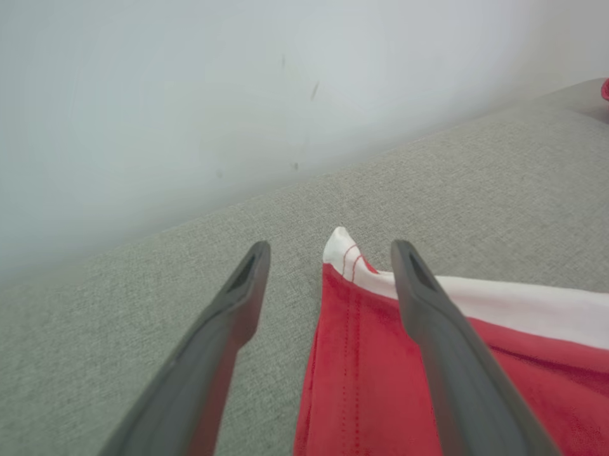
Taking depth into account, the pale wall at pixel (174, 95) and the surface at (243, 331) are 26.4 cm apart.
Going straight from the surface at (248, 48) to the surface at (96, 76) covers 12.6 cm.
The pale wall at pixel (174, 95) sits 28.5 cm from the camera.
The straight-line distance between the surface at (168, 403) and the surface at (483, 230) is 20.6 cm.
